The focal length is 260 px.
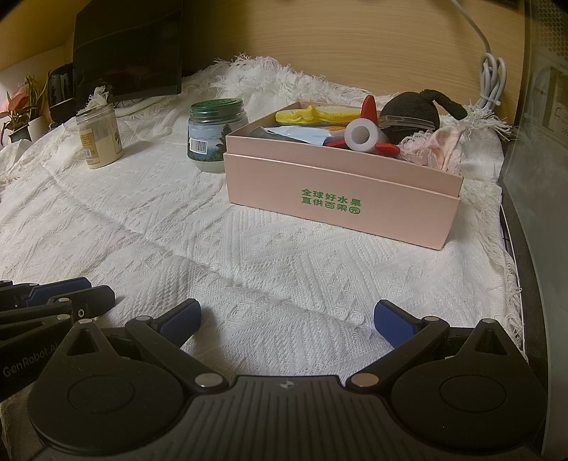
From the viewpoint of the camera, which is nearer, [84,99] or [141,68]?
[141,68]

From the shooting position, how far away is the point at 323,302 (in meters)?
0.156

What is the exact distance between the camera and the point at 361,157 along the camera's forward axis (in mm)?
177

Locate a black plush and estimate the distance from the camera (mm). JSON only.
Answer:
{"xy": [408, 109], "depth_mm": 226}

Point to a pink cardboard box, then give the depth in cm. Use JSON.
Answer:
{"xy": [337, 184], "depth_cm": 19.5}

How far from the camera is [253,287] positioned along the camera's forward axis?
16.5 centimetres

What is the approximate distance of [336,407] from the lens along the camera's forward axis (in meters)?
0.047

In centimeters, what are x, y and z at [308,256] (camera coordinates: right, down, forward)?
(1.4, 1.2, 18.9)

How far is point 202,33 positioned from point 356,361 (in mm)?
650

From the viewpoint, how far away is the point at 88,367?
48 millimetres

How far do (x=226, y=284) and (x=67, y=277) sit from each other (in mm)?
146

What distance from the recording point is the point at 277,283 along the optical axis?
168mm

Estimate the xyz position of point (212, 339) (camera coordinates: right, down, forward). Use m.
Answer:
(-0.042, 0.054, 0.134)

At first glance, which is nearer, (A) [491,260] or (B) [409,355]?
(B) [409,355]

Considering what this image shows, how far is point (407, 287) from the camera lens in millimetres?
164

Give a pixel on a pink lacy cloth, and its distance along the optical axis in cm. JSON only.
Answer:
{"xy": [436, 145], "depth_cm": 17.2}

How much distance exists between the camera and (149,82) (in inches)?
16.52

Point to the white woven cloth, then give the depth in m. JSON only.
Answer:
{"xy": [178, 220], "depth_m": 0.226}

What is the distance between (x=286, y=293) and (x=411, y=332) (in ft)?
0.283

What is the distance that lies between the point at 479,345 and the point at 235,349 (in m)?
0.114

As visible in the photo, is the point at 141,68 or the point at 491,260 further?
the point at 141,68
